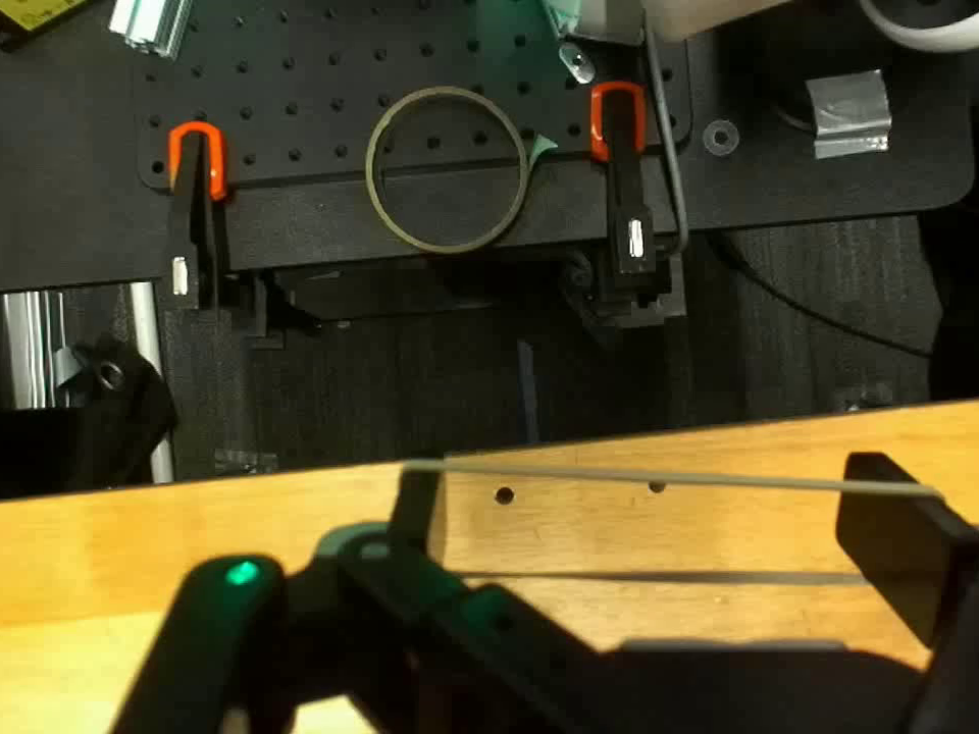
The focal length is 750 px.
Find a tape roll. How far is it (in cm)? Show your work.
Pixel: (440, 93)
Endpoints: (386, 111), (505, 230)
Apparent span = √((505 − 386)² + (230 − 111)²) = 168 px
True span ≈ 10.1 cm
Distance from the camera = focal length × true span ÷ apparent span = 750 × 10.1 ÷ 168 = 45.1 cm
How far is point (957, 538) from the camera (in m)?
0.12
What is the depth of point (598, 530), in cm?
39.7
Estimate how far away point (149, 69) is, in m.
0.47
